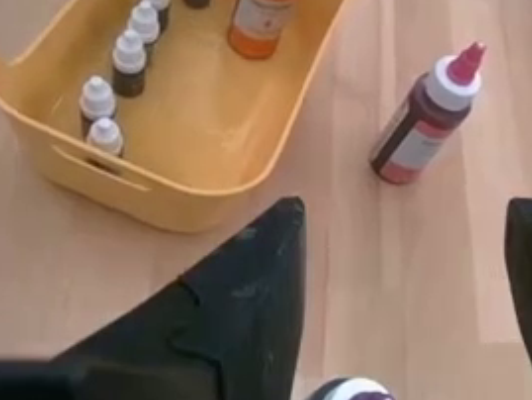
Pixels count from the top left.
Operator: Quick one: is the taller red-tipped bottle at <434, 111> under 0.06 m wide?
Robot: yes
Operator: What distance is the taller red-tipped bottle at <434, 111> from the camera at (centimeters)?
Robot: Its depth is about 35.7 cm.
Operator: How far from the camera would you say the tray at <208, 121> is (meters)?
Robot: About 0.392 m.
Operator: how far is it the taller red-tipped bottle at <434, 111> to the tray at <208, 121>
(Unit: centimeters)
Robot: Estimated: 13.6 cm.
